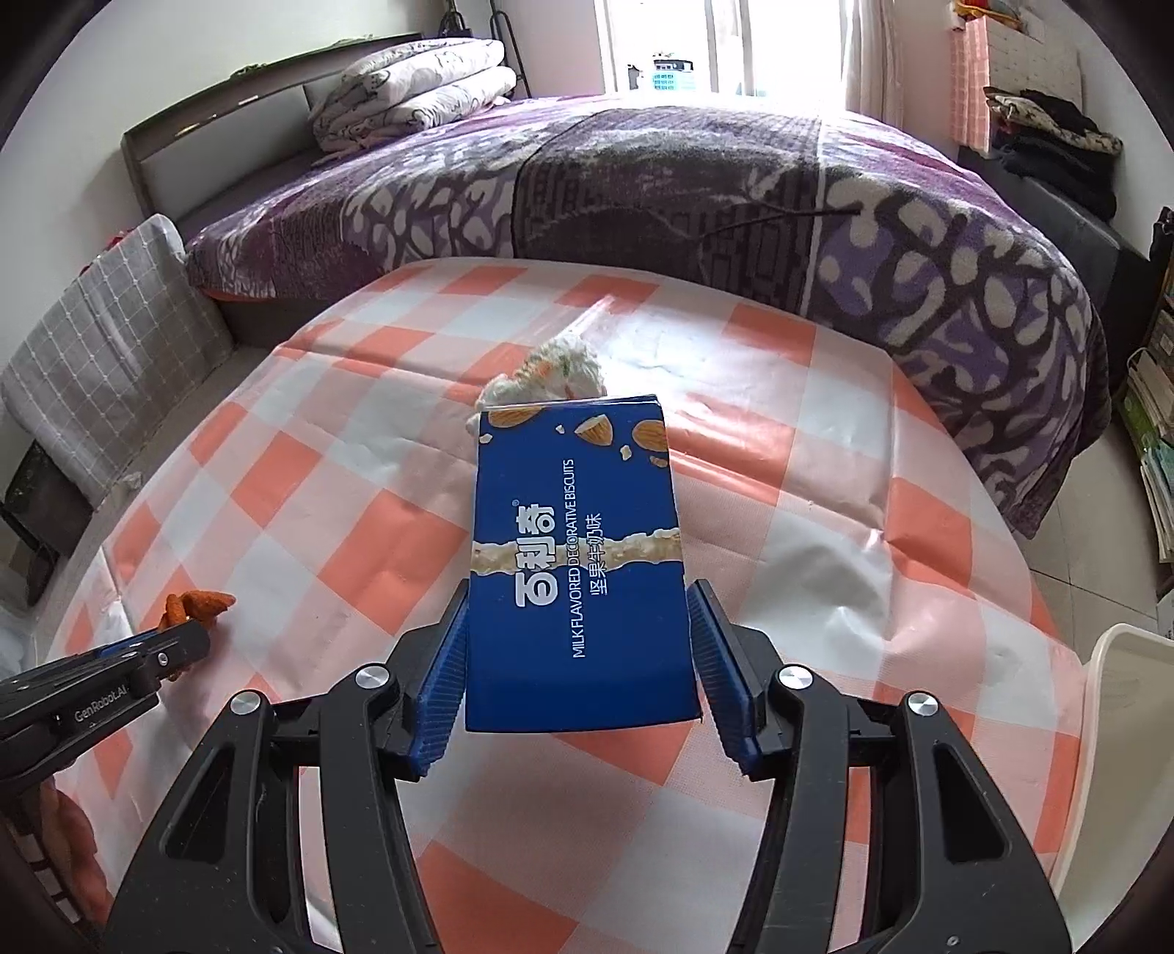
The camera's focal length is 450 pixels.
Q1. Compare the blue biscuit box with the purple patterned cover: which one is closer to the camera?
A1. The blue biscuit box

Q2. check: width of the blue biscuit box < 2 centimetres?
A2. No

